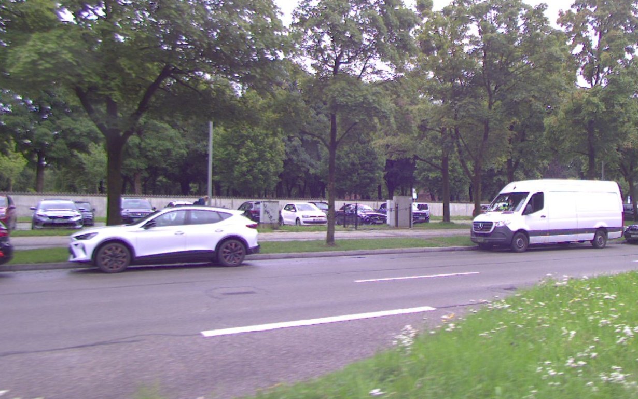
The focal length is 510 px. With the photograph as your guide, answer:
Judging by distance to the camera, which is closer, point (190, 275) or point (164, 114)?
point (190, 275)

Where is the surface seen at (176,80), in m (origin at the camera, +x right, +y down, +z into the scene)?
(-4.23, -3.45, 16.03)

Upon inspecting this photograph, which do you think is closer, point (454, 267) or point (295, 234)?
point (454, 267)

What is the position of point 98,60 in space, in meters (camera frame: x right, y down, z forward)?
(-5.20, -3.20, 12.91)

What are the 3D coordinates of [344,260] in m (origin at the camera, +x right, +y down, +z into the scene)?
(0.70, 1.58, 13.74)

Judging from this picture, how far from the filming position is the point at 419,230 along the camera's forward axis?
23218mm

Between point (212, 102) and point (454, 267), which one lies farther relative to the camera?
point (212, 102)

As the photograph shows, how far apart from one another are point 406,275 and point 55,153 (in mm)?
44136

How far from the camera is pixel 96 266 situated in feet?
42.7

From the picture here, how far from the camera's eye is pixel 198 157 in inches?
2473

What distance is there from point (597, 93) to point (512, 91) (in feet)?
20.2

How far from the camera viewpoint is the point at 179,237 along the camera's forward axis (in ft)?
42.1

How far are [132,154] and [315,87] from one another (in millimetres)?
42348

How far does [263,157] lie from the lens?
48899mm

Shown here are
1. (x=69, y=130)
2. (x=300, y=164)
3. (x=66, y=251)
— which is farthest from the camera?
(x=300, y=164)

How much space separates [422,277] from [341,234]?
9.86 m

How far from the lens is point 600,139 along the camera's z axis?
73.7 feet

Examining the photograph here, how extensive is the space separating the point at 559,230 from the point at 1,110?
4811 cm

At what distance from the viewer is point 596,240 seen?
745 inches

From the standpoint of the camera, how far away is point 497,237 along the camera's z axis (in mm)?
17198

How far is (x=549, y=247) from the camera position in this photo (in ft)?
57.1

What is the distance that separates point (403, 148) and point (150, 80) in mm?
14224

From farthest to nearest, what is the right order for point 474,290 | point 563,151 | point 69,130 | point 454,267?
1. point 69,130
2. point 563,151
3. point 454,267
4. point 474,290
